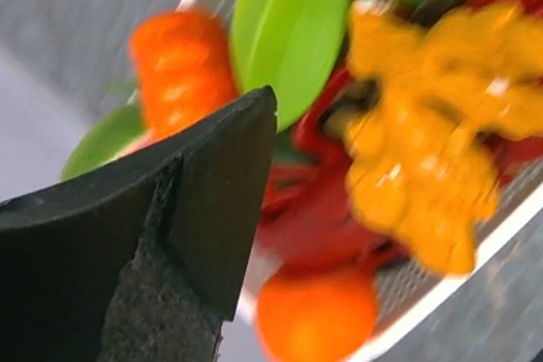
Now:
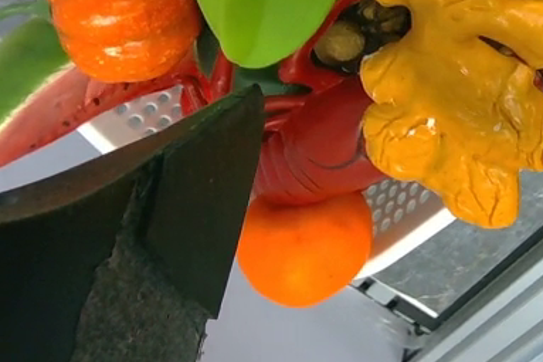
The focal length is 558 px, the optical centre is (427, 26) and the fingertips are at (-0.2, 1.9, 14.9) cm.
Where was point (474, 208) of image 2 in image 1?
[435, 252]
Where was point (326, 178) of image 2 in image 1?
[329, 240]
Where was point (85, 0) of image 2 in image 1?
[160, 80]
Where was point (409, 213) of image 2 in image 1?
[409, 297]
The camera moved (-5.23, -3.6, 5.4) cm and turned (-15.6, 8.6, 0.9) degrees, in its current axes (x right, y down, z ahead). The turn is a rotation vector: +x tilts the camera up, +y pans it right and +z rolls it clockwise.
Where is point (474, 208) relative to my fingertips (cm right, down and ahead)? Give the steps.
In image 1: (435, 252)
Lens distortion: small
With the camera's turn undone = (435, 252) rotated by (15.6, -8.6, -0.9) degrees = (355, 90)
Shift in x = 355 - 474 = -119 px
Pixels from centre = 355 - 427 = -72 px
Depth = (focal length * move right - pixels from centre * move ahead) / shift = (558 * (-5.23) - (-72) * 5.4) / (-119) = (-2918.34 - (-388.8)) / (-119) = -2529.54 / (-119) = 21.3 cm
Right of the camera = (x - centre x) * depth / focal length = (474 - 427) * 21.3 / 558 = 1.8 cm
Down from the camera = (y - centre y) * depth / focal length = (208 - 26) * 21.3 / 558 = 6.9 cm
Offset = (right, down, depth) - fingertips = (1.8, 6.9, 21.3) - (-0.2, 1.9, 14.9) = (2.0, 5.0, 6.4) cm
If I closed now, would that point be between the fingertips? no
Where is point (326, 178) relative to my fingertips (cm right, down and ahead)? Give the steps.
In image 1: (329, 240)
Lens distortion: small
With the camera's turn undone = (329, 240) rotated by (15.6, -8.6, -0.9) degrees = (251, 85)
Shift in y = 85 - 178 = -93 px
Pixels from centre = 85 - 26 = 59 px
Depth = (focal length * move down - pixels from centre * move ahead) / shift = (558 * (-3.6) - 59 * 5.4) / (-93) = (-2008.8 - 318.6) / (-93) = -2327.4 / (-93) = 25.0 cm
Right of the camera = (x - centre x) * depth / focal length = (326 - 427) * 25.0 / 558 = -4.5 cm
Down from the camera = (y - centre y) * depth / focal length = (178 - 26) * 25.0 / 558 = 6.8 cm
Offset = (right, down, depth) - fingertips = (-4.5, 6.8, 25.0) - (-0.2, 1.9, 14.9) = (-4.3, 4.9, 10.1) cm
If I closed now, would that point be between the fingertips? no
